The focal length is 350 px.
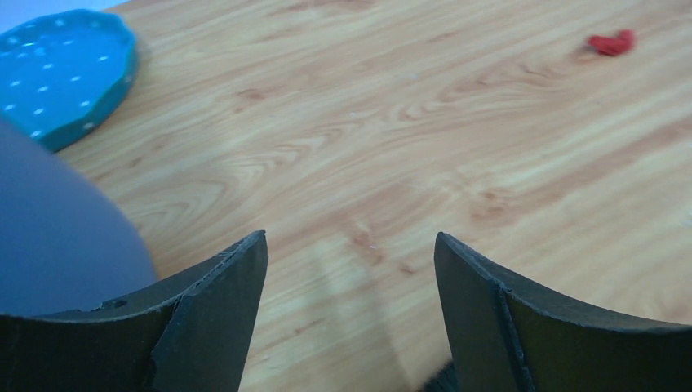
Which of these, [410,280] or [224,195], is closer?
[410,280]

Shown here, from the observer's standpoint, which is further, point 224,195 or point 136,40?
point 136,40

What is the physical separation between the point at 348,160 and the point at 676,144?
0.231m

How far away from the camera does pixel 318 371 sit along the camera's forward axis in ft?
0.656

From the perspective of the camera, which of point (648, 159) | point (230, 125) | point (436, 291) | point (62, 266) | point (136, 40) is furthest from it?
point (136, 40)

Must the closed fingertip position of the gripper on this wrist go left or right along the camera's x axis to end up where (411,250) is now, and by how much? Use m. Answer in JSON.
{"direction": "right", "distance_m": 0.040}

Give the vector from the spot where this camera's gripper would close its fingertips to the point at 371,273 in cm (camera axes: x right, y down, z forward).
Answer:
(1.4, 3.0, 7.6)

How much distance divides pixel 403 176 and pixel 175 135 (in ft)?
0.661

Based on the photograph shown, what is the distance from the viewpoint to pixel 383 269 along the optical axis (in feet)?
0.739

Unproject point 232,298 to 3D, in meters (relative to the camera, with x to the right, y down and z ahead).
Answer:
(-0.036, 0.030, 0.105)

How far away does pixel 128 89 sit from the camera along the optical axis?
34.0cm

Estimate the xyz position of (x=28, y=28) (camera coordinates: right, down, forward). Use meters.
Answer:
(-0.351, -0.185, 0.379)

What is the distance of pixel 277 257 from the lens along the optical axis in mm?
238

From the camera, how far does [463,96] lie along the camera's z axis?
0.945 feet

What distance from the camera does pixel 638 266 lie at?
20.7 cm

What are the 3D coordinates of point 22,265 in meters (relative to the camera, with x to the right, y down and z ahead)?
(-0.113, 0.023, 0.120)

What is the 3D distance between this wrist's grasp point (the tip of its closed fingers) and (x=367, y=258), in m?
0.084

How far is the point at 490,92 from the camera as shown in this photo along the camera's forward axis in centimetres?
28.7

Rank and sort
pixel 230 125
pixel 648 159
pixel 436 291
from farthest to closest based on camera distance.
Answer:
pixel 230 125, pixel 648 159, pixel 436 291

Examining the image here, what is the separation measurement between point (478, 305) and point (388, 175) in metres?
0.171

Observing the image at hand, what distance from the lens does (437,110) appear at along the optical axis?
0.932 feet

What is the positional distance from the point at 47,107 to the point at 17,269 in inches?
11.57

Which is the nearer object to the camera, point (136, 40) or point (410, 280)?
point (410, 280)

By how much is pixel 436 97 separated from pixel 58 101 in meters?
0.351

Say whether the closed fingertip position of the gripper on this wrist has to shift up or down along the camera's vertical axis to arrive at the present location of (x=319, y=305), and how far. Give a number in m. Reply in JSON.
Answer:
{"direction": "down", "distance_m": 0.049}

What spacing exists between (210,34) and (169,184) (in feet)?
0.620

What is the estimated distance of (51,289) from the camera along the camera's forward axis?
0.130 metres
